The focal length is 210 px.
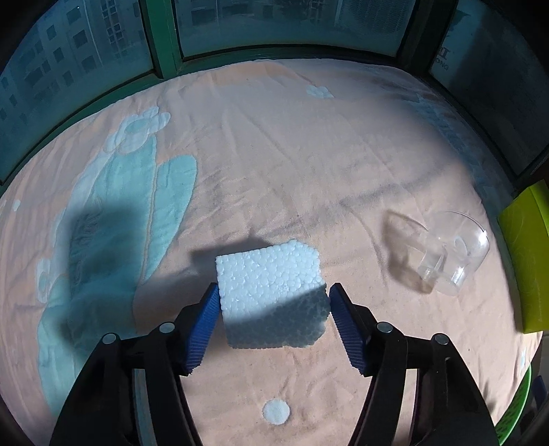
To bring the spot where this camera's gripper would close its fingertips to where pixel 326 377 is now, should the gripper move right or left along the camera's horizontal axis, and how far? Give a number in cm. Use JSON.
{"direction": "right", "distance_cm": 3.6}

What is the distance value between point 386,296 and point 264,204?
12.1cm

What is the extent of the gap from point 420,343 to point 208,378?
129 millimetres

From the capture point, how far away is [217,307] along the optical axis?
0.110m

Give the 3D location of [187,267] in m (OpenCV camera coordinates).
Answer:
(-0.063, 0.025, 0.144)

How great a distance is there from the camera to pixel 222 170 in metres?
0.180

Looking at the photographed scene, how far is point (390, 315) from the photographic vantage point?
13.5 cm

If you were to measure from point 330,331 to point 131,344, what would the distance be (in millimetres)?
121

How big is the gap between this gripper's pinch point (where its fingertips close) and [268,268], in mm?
21

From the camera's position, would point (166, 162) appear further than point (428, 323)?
Yes

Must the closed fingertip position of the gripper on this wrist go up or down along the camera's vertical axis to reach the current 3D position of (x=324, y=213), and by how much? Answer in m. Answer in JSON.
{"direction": "up", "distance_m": 0.050}

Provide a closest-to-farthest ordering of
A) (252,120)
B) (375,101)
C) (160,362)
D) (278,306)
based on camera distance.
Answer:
1. (160,362)
2. (278,306)
3. (252,120)
4. (375,101)

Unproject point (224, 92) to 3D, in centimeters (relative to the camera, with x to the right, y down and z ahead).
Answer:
(-6.6, -19.0, 23.3)

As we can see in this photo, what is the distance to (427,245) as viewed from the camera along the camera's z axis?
0.159 metres

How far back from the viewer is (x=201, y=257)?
0.148m

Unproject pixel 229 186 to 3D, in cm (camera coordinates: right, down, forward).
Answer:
(-3.8, -4.0, 17.3)

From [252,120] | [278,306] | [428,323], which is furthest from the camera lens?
[252,120]

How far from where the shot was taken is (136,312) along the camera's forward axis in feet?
0.417

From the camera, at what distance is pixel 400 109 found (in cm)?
24.9

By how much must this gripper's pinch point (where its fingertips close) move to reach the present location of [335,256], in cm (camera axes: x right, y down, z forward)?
(4.6, -1.8, 2.2)

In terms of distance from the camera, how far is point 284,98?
231 mm

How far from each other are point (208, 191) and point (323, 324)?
5.31 inches

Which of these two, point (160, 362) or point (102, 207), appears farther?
point (102, 207)

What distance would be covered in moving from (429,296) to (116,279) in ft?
0.865

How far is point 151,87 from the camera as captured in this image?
0.253 metres

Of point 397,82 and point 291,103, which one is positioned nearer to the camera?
point 291,103

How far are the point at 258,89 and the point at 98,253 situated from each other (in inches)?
10.66
